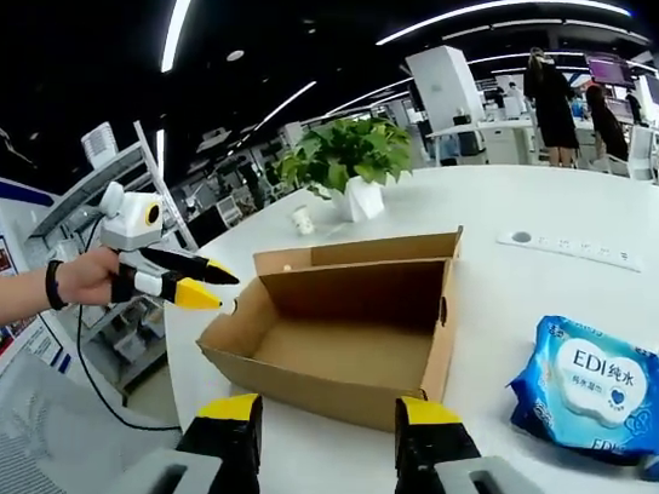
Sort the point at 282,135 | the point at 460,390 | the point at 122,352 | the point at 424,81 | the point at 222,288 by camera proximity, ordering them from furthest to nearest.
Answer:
the point at 282,135, the point at 424,81, the point at 122,352, the point at 222,288, the point at 460,390

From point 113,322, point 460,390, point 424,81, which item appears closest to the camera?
point 460,390

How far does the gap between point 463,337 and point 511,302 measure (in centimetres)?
8.7

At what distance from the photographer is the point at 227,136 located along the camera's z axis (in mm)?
4972

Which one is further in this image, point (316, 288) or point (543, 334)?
point (316, 288)

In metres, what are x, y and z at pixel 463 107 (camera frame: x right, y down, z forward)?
(2.779, -3.048, 4.290)

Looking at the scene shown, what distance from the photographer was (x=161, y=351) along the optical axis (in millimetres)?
1819

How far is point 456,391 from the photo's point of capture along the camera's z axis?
0.641ft

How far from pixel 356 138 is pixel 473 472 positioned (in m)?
0.663

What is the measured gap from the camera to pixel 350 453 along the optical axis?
176 millimetres

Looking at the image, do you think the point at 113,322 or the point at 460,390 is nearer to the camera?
the point at 460,390

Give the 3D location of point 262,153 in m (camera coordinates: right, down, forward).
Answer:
(-1.558, -2.244, 5.614)

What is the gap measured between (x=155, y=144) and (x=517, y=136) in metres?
5.492

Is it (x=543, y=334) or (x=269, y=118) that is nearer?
(x=543, y=334)

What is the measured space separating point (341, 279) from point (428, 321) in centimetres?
12.3

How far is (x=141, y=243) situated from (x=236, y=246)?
856 mm

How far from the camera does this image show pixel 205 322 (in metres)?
0.531

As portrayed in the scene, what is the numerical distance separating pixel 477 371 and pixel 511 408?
5.9 centimetres

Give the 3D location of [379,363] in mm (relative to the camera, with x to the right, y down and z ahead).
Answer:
(58, 131, 264)

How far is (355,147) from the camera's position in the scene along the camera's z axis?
621 mm

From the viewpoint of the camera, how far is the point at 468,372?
20.9 cm

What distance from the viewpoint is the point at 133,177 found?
9.243 ft

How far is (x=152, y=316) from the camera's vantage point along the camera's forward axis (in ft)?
6.736
